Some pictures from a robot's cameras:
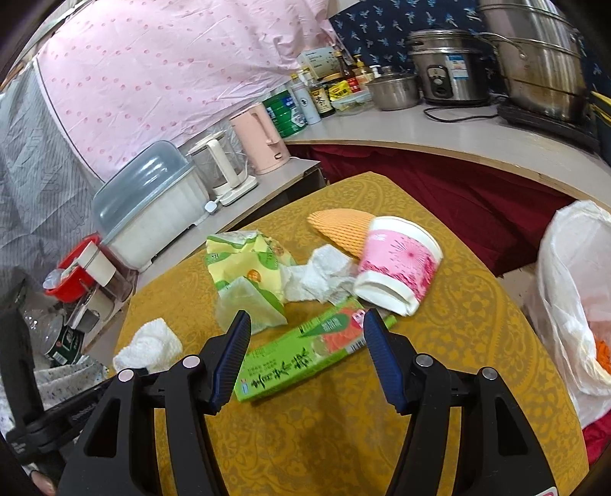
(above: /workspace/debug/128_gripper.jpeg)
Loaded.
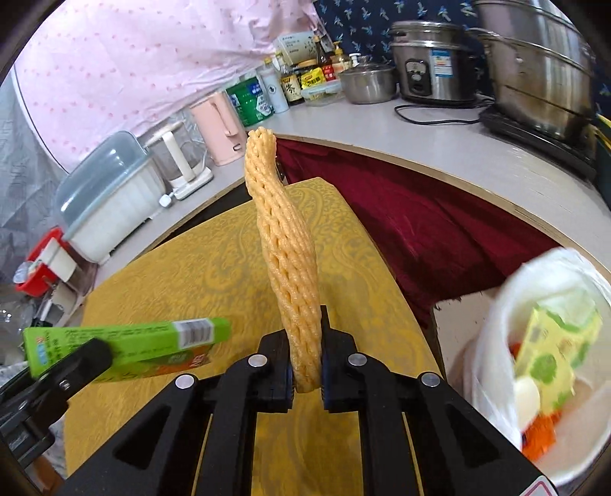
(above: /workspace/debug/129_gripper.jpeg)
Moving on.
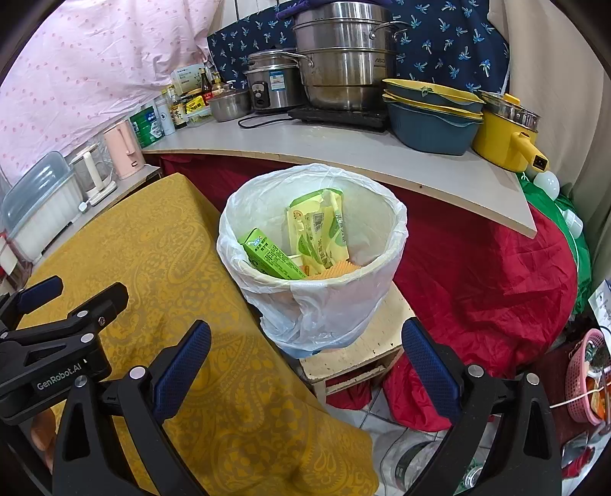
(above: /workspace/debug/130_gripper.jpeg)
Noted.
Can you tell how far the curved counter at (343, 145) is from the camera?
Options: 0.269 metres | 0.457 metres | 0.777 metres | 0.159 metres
0.457 metres
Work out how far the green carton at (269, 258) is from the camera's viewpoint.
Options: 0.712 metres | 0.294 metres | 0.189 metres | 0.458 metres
0.294 metres
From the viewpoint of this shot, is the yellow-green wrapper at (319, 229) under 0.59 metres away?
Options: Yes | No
Yes
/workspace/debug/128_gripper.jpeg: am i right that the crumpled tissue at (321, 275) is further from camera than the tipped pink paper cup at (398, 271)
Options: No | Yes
Yes
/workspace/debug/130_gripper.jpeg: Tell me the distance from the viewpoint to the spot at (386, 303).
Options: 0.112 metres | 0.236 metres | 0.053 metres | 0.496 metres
0.496 metres
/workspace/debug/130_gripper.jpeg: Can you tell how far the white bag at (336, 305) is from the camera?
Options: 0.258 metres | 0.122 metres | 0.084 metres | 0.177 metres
0.258 metres
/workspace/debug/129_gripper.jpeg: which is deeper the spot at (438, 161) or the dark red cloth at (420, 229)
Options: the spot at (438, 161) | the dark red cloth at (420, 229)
the dark red cloth at (420, 229)
